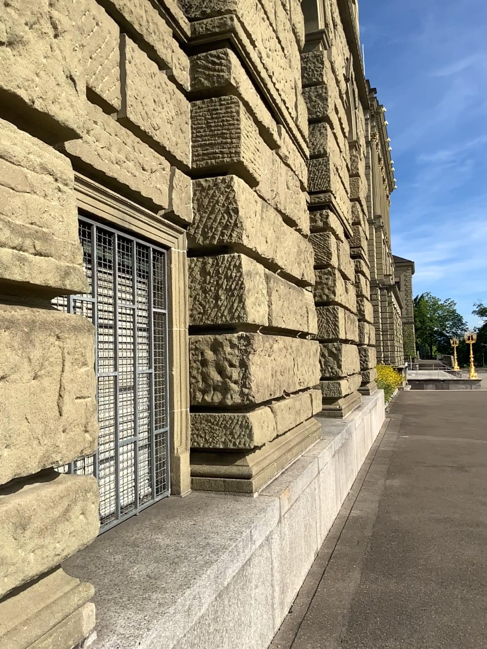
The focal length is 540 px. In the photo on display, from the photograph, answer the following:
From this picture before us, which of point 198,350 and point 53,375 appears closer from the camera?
point 53,375

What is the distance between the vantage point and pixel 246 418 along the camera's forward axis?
3344mm

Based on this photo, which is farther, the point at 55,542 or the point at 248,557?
the point at 248,557

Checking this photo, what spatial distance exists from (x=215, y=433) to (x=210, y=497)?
0.38 m

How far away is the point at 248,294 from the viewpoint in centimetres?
353

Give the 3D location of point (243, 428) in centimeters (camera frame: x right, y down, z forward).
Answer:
(1, 68, 334)

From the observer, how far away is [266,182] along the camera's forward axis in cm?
417

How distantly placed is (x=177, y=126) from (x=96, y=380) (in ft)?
5.37

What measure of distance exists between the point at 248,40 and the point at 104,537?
3438 millimetres

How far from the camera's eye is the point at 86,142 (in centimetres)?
235

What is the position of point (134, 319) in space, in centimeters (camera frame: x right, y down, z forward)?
(-64, 1, 320)

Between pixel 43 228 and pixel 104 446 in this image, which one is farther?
pixel 104 446

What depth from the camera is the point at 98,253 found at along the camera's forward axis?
2789 mm

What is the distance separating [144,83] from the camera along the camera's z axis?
9.73 ft

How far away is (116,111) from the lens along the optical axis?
97.6 inches

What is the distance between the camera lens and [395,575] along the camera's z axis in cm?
365

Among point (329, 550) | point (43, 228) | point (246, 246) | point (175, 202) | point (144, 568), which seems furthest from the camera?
point (329, 550)

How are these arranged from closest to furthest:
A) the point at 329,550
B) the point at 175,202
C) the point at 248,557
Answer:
the point at 248,557
the point at 175,202
the point at 329,550

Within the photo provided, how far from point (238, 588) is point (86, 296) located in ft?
5.24

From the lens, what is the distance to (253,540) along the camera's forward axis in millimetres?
2656

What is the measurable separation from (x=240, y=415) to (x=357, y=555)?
1.62m

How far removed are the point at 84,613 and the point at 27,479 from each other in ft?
1.49

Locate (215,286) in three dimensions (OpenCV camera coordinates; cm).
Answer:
(-17, -20, 345)
